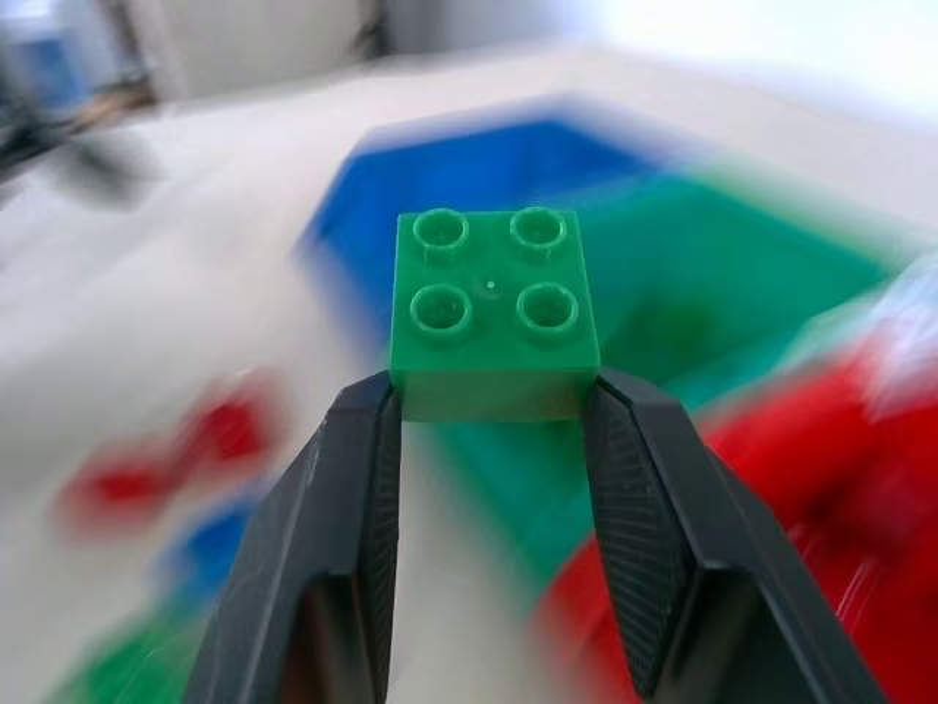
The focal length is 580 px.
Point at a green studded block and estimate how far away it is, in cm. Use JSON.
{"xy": [494, 313], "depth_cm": 9.3}
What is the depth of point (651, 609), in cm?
6.5
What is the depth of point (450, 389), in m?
0.093
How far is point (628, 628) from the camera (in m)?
0.073
